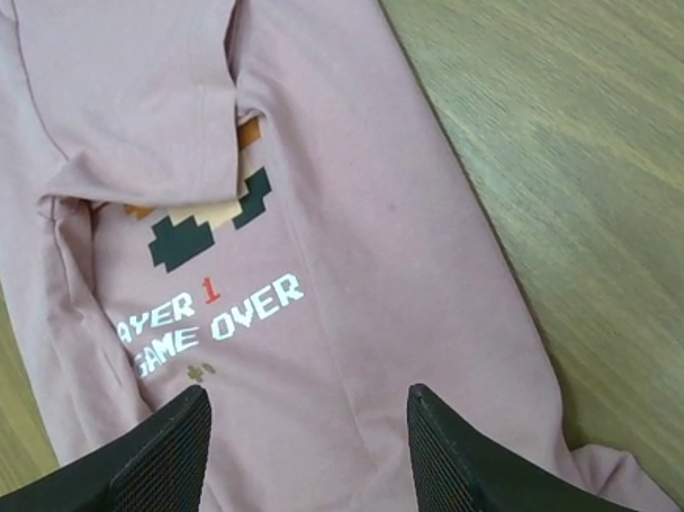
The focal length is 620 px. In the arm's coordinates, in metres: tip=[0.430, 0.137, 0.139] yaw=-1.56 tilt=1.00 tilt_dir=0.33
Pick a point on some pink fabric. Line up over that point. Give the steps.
Pink fabric: pixel (100, 93)
Spot straight below the gripper: (444, 378)
Offset right in the picture ≈ -0.188 m
Offset up in the picture ≈ 0.158 m
Picture right, in the arm's axes = (cos(yaw), sin(yaw)) = (cos(-1.56), sin(-1.56)) = (0.011, -1.000)
Picture up, in the arm's axes = (-sin(yaw), cos(yaw)) = (1.000, 0.011)
Move = offset right · picture right + offset up · picture up = -0.188 · (0.011, -1.000) + 0.158 · (1.000, 0.011) = (0.156, 0.190) m
Target = tip + move = (0.430, 0.137) + (0.156, 0.190) = (0.586, 0.327) m
Distance to move = √(0.156² + 0.190²) = 0.246 m
Lined up already (within 0.02 m)? 0.246 ≥ 0.02, so no
